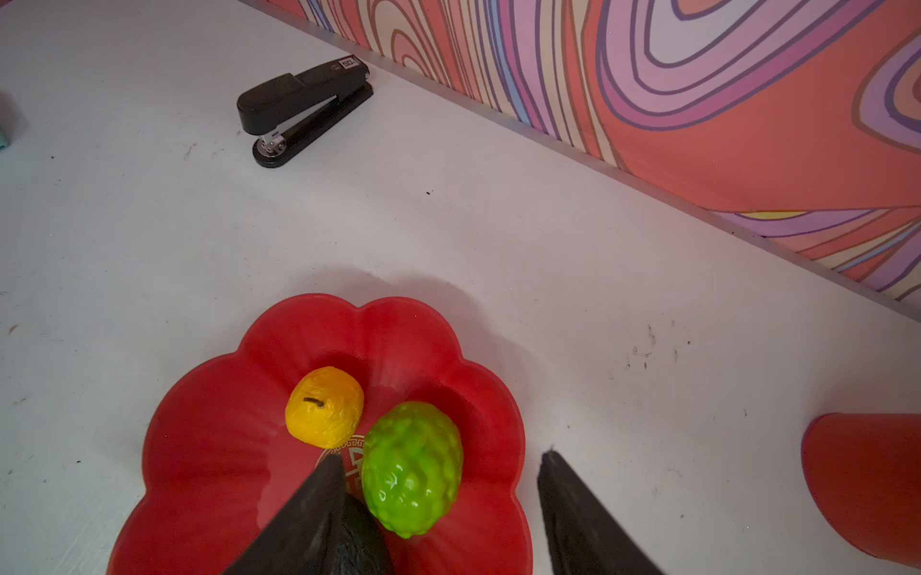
Going 40 mm along the direction the fingers point: short of the green ball at pixel column 410, row 468 still?

Yes.

How much more must the gripper move forward for its fingers to be level with the black stapler at pixel column 303, row 107? A rough figure will do.

Around 306 mm.

The green ball at pixel column 410, row 468, left of the hand or right of it?

Left.

Where's the black stapler at pixel column 303, row 107 relative to the claw, left or right?

Left.

on the wrist cam picture how far up or down is the black stapler at pixel column 303, row 107 from where the fingers aim
A rough figure will do.

Up: 93 mm.

